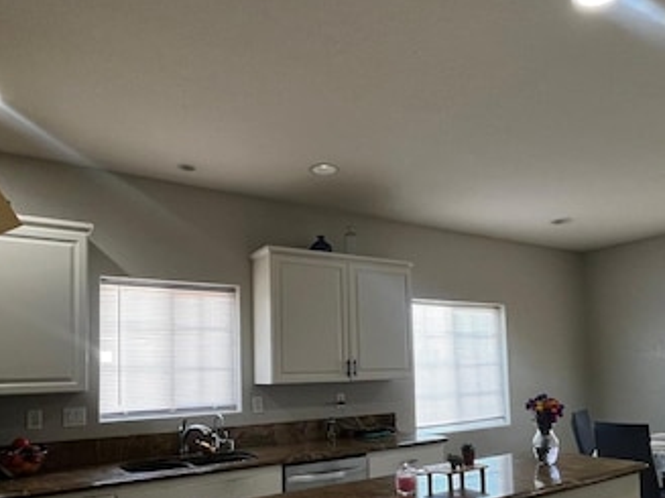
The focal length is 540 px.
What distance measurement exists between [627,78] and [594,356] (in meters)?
4.00

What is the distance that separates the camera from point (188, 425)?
3365 millimetres

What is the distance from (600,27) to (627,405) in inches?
173

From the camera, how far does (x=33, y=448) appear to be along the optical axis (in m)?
2.83

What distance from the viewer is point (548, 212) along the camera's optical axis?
4.50 metres

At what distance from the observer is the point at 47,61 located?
7.95 ft

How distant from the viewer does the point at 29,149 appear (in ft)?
10.6

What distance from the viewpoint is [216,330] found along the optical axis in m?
3.77

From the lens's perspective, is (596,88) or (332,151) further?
(332,151)

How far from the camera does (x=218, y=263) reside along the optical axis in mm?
3802

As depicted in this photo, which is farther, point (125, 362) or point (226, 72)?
point (125, 362)

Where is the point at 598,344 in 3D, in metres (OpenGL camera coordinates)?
(2.91, -1.06, -5.63)

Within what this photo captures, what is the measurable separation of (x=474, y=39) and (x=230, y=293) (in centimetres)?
234

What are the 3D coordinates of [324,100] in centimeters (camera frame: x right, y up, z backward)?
(-2, 67, -271)

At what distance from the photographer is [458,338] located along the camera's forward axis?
16.2 feet

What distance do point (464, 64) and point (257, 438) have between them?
8.66 feet

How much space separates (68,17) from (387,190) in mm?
2238

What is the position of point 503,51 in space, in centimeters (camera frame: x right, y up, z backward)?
(71, 78, -233)

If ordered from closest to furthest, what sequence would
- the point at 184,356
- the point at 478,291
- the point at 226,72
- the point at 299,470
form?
the point at 226,72 → the point at 299,470 → the point at 184,356 → the point at 478,291

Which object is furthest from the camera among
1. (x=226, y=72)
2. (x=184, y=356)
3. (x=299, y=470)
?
(x=184, y=356)

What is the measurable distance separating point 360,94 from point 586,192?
222 cm

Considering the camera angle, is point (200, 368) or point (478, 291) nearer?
point (200, 368)

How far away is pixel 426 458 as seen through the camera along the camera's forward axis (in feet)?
11.8
